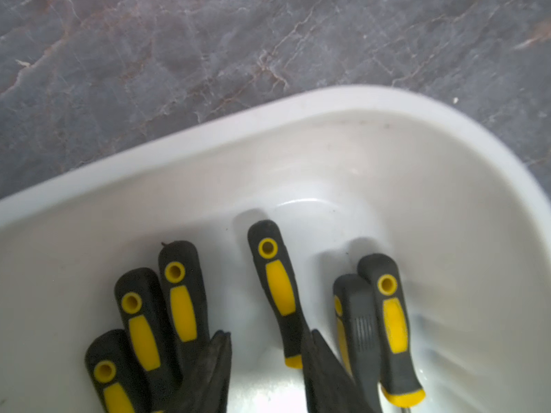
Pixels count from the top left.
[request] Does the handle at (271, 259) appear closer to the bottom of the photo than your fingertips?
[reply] no
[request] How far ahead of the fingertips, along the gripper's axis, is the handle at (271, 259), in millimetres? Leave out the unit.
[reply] 17
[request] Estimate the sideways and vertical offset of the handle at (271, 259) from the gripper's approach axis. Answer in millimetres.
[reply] 2 to the right, 24 up
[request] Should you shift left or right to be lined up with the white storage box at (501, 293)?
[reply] right
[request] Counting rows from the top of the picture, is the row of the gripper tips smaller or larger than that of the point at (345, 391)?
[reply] smaller
